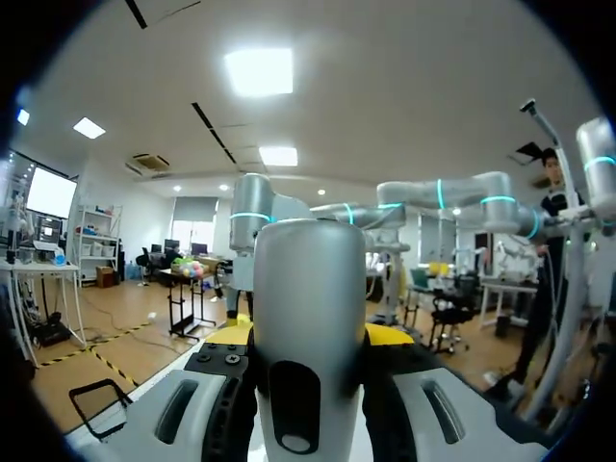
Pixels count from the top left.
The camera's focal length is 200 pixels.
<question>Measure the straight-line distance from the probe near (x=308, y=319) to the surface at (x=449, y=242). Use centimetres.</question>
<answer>approximately 565.7 centimetres</answer>
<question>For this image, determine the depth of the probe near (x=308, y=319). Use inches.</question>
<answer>approximately 2.8 inches</answer>
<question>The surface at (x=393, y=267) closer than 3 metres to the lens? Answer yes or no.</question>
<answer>yes</answer>
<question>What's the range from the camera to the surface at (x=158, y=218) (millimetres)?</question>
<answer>approximately 4323 millimetres</answer>
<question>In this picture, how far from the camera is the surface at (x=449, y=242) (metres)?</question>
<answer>approximately 4.474 metres</answer>
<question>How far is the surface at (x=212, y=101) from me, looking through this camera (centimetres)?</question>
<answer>approximately 171.7 centimetres</answer>
